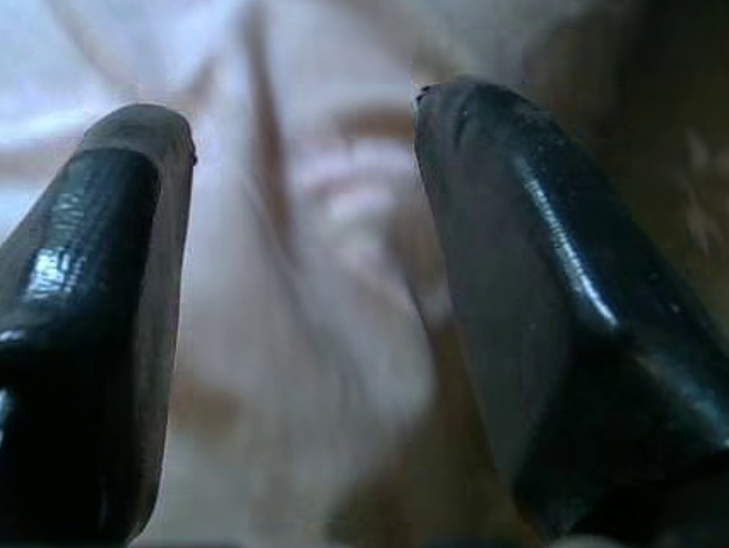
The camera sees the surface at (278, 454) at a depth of 7.0 in.
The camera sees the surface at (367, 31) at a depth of 9.6 in.
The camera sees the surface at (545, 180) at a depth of 2.7 in.
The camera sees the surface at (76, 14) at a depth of 10.6 in.
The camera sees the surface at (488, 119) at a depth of 3.1 in.
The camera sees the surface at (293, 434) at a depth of 7.1 in.
